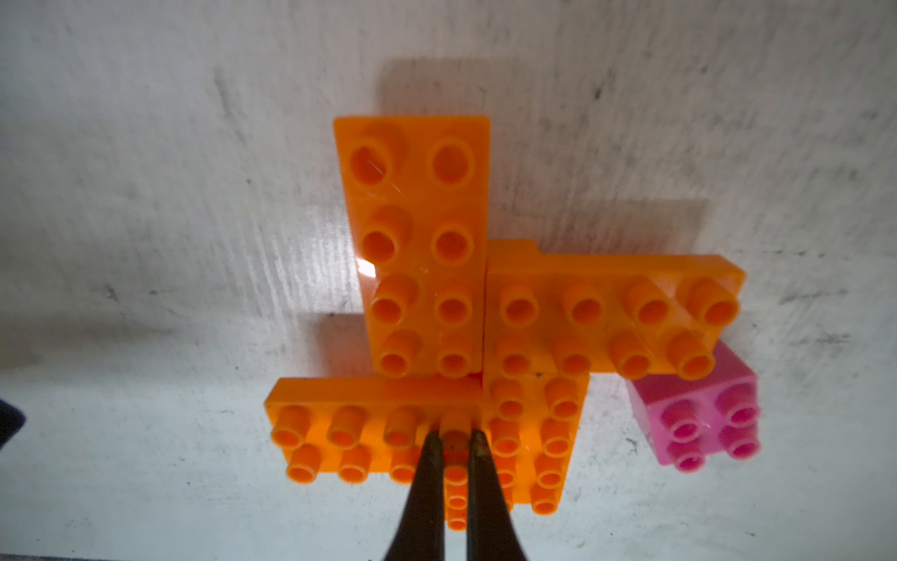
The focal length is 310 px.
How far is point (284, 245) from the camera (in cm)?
9.6
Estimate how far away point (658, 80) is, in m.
0.08
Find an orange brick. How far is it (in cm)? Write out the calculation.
Position in the image: (412, 162)
Edge pixels: (354, 247), (485, 247)
Span in pixels = 485 - 354 = 131 px
Actual span: about 3.1 cm
Distance from the camera = focal length * actual span / span in pixels = 310 * 3.1 / 131 = 7.3 cm
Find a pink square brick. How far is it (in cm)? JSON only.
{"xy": [696, 419], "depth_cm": 9.5}
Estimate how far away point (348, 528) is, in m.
0.16
